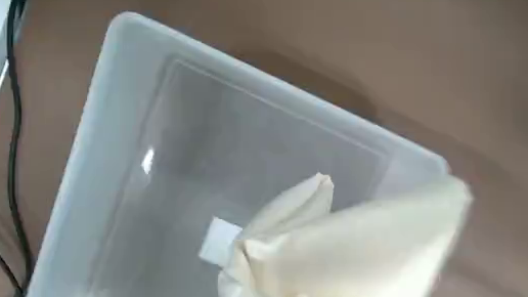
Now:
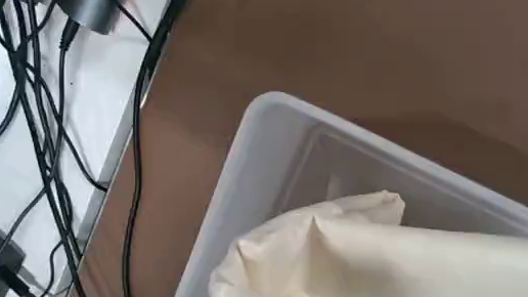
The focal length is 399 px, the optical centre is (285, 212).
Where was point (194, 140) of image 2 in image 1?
[70, 71]
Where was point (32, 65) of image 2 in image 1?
out of view
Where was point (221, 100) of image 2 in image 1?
[92, 36]
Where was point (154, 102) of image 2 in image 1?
[27, 37]
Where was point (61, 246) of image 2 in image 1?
out of view
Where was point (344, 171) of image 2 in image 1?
[198, 93]
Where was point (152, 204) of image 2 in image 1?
[34, 130]
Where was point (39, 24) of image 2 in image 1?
out of view
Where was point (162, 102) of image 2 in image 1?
[36, 37]
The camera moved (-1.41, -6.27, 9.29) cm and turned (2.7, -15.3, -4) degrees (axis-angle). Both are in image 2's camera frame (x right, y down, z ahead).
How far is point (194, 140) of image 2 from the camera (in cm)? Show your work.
In image 1: (70, 71)
Lens distortion: small
Without the rotation = (70, 71) rotated by (-2.7, 15.3, 4) degrees = (203, 94)
Parallax in y = 94 − 140 = -46 px
Pixels from centre = 94 − 212 = -118 px
Depth = (focal length × move down − pixels from centre × move ahead) / parallax = (399 × (-6.27) − (-118) × 9.29) / (-46) = (-2501.73 − (-1096.22)) / (-46) = -1405.51 / (-46) = 30.6 cm
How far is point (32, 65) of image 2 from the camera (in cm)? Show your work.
In image 1: out of view, so can't triangulate
Depth ≈ 31.8 cm
